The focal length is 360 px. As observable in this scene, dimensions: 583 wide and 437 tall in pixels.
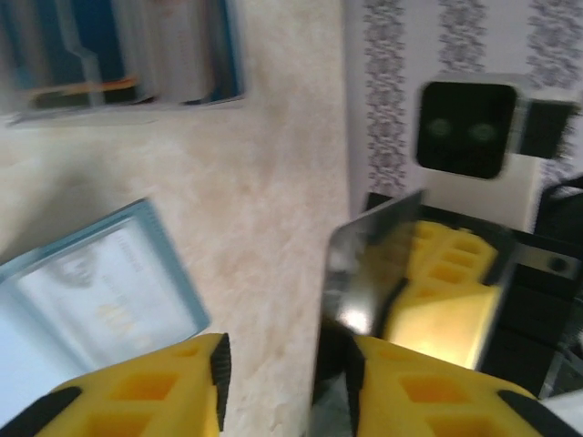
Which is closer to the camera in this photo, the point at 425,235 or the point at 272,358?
the point at 425,235

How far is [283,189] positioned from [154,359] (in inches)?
15.04

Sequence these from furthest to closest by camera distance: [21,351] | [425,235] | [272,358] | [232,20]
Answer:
[272,358], [232,20], [21,351], [425,235]

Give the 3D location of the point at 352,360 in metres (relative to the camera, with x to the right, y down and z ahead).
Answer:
(0.016, 0.033, 0.085)

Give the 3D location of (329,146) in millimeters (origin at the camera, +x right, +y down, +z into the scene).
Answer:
(74, -128, 608)

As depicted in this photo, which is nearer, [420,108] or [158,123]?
[420,108]

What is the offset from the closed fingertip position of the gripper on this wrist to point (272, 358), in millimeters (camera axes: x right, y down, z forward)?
(-16, 129, 334)

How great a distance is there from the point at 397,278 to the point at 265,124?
0.319m

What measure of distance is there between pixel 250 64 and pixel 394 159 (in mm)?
414

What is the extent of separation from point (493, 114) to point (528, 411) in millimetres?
129

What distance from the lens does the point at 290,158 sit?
1.527 ft

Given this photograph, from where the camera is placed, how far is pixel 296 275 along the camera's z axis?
490 mm

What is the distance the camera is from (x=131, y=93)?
169 millimetres

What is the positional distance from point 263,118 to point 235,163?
0.080 m

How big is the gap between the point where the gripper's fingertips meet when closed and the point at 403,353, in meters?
0.030

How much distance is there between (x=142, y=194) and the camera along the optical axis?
0.245 metres

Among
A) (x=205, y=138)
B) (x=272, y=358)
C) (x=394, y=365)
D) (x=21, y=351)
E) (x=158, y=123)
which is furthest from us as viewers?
(x=272, y=358)

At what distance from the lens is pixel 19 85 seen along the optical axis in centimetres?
16.7

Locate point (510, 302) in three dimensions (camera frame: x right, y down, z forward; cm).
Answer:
(10.1, 3.7, 16.0)

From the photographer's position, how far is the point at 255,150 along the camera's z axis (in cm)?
38.5

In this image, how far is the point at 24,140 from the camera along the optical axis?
0.176 meters

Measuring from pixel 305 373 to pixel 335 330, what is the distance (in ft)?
1.539

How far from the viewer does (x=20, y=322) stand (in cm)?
16.7

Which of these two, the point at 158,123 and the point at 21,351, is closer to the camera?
the point at 21,351

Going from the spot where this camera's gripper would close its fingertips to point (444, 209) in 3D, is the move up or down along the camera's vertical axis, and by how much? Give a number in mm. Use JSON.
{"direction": "up", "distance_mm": 40}

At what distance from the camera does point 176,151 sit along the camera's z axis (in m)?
0.275

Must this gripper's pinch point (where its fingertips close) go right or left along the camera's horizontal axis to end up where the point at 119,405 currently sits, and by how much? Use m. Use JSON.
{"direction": "left", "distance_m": 0.028}
